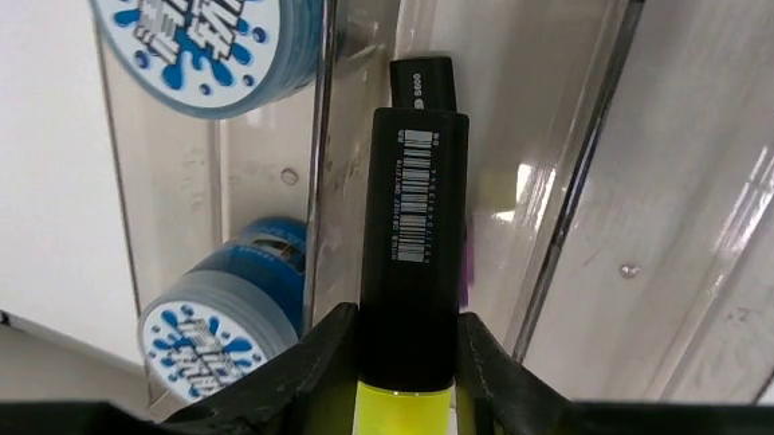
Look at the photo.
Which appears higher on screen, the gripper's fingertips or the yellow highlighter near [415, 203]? the yellow highlighter near [415, 203]
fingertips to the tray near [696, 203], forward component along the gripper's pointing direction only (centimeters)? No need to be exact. 7cm
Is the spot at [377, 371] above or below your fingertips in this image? below
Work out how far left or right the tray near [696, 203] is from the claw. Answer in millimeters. 109mm right
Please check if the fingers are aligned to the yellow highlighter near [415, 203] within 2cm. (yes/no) no
